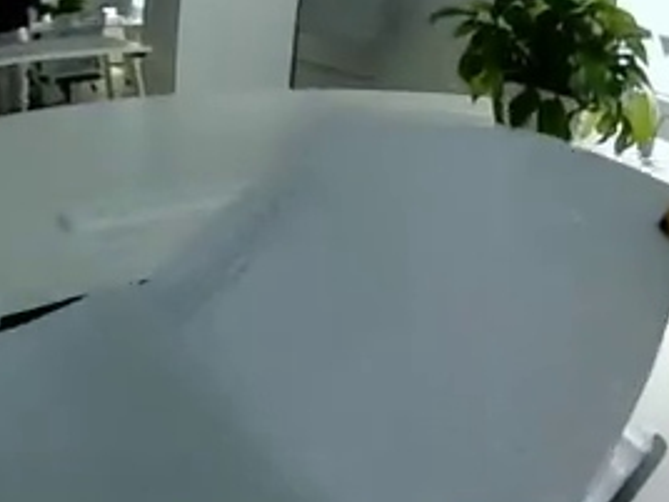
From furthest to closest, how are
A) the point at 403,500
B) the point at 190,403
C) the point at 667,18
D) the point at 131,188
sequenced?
the point at 667,18 → the point at 131,188 → the point at 190,403 → the point at 403,500

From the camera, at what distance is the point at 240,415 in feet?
0.807

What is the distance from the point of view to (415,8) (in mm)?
2905

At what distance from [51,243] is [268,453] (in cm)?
29.9

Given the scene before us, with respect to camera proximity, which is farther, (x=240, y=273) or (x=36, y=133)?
(x=36, y=133)

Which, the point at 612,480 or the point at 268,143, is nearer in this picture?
the point at 612,480

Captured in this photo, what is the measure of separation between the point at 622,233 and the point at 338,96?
107.5 centimetres

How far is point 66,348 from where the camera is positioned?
279 mm

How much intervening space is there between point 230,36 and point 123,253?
2.685 metres

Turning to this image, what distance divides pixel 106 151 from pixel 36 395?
48.6cm

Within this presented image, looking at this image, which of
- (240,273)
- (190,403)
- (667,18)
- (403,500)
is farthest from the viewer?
(667,18)

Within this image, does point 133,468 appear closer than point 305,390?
Yes

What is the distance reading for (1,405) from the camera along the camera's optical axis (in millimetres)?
232

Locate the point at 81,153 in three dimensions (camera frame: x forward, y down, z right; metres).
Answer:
(0.640, -0.135, -0.338)

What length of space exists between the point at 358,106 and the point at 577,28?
1.643 feet

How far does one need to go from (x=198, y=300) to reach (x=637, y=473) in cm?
28.7

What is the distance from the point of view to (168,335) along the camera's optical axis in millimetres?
297

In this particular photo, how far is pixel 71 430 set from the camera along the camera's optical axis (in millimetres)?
226

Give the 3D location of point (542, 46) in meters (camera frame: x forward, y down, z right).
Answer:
(0.740, -0.328, 0.325)

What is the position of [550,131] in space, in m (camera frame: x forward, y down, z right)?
(0.745, -0.188, 0.329)

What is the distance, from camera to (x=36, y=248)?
0.396m

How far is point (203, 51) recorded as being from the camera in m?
2.700

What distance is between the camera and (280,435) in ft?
0.778
